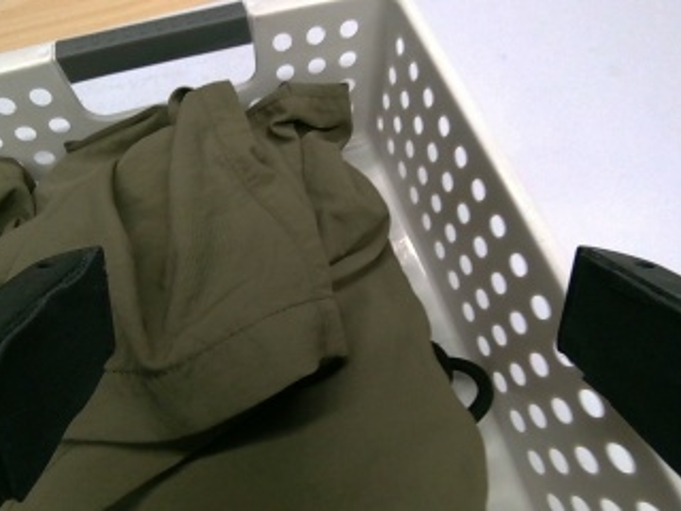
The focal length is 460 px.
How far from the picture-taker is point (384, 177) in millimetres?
243

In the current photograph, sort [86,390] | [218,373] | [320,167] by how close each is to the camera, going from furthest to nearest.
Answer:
[320,167] > [218,373] > [86,390]

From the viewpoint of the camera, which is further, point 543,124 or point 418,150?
point 543,124

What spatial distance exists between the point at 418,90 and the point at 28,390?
16.9 cm

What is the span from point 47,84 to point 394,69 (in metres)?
0.144

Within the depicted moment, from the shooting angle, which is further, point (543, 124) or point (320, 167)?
point (543, 124)

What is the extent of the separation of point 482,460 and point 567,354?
68 mm

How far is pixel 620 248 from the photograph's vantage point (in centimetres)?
23.5

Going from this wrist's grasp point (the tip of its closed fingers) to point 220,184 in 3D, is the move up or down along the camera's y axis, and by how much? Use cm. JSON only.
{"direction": "up", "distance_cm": 3.2}

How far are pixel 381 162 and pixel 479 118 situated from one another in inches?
3.45

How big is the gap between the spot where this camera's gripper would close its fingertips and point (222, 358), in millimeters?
37

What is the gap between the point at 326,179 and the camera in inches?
7.63

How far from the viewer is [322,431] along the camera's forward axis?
13.6cm

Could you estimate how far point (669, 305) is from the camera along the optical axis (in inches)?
2.83

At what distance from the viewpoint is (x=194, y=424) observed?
0.381 feet

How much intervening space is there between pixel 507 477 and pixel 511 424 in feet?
0.077

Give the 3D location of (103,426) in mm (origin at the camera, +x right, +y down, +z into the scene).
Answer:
(-64, 46, 119)

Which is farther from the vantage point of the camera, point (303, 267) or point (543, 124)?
point (543, 124)

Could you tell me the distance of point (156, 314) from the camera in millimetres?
130

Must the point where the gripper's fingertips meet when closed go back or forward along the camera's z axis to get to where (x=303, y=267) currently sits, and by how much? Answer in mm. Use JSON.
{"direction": "forward", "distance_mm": 28}

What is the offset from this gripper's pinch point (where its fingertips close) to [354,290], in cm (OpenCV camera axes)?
(0.5, 0.6, 7.0)

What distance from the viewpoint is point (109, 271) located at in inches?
5.42

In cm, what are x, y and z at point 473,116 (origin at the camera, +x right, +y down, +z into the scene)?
(4.5, -4.8, 16.1)

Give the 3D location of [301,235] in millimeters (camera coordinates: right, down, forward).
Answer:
(-13, -7, 149)

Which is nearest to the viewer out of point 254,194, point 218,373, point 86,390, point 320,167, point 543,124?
point 86,390

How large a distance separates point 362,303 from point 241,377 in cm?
6.8

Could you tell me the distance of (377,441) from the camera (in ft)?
0.452
